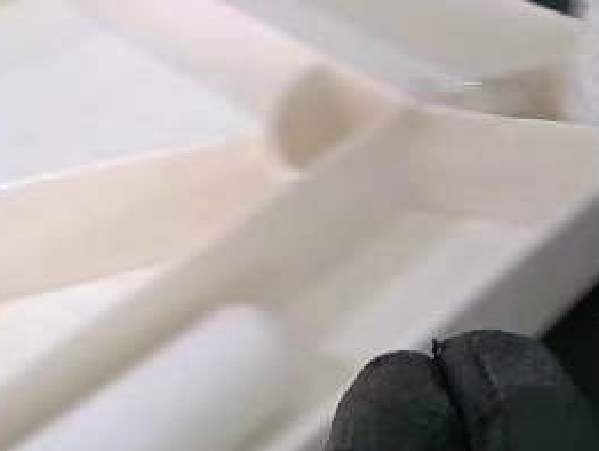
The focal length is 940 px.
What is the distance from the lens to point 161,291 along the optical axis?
0.200 m

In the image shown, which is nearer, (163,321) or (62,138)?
(163,321)

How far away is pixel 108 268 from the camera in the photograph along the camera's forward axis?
238 mm

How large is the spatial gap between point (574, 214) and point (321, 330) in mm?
61

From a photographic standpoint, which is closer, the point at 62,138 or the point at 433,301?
the point at 433,301

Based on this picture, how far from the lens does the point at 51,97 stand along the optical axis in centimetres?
31.5

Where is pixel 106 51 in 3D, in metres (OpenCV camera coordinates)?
(-0.065, -0.058, 0.328)

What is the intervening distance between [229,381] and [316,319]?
0.031 m

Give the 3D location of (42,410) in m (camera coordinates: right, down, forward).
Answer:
(-0.050, 0.037, 0.186)

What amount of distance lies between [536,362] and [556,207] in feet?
0.437

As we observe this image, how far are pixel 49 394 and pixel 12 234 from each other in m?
0.064

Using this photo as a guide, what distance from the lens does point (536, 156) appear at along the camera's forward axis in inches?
8.35

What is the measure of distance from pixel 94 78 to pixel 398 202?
13.6 centimetres

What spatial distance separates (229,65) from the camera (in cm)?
28.9

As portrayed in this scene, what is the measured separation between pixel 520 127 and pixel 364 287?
0.169 ft

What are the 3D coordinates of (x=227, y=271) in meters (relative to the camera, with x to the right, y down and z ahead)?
(-0.015, 0.010, 0.206)

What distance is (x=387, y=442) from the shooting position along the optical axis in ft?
0.238

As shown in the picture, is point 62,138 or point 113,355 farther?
point 62,138

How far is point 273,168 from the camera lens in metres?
0.230

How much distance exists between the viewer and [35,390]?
7.33 inches

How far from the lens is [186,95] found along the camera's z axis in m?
0.299
